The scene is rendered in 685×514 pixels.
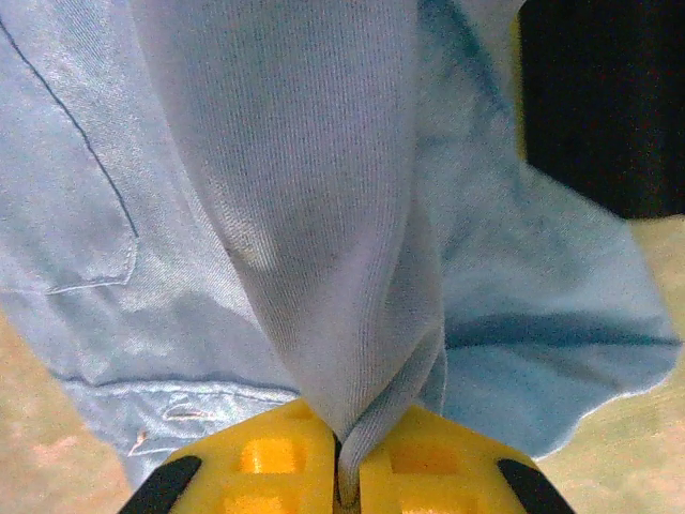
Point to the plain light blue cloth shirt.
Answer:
(268, 161)

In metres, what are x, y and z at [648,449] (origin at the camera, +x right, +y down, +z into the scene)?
(0.137, 0.086, 0.187)

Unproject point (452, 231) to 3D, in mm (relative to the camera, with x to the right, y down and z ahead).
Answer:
(42, -9, 160)

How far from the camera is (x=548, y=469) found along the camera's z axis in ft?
0.653

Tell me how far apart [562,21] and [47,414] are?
30.4cm

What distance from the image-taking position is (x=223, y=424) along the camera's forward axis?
0.217 metres

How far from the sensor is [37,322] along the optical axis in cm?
21.5

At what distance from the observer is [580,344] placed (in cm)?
17.0

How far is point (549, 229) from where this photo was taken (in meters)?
0.154

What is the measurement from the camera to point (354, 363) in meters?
0.070

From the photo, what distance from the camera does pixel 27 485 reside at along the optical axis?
26.9cm

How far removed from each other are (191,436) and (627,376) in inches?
8.20

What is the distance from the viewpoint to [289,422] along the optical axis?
75 mm

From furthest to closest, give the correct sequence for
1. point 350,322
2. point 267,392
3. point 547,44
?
point 267,392, point 547,44, point 350,322

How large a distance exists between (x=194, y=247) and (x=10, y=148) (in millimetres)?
90

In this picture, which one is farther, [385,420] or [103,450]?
[103,450]

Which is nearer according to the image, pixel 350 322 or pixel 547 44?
pixel 350 322

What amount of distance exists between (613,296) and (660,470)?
96 millimetres
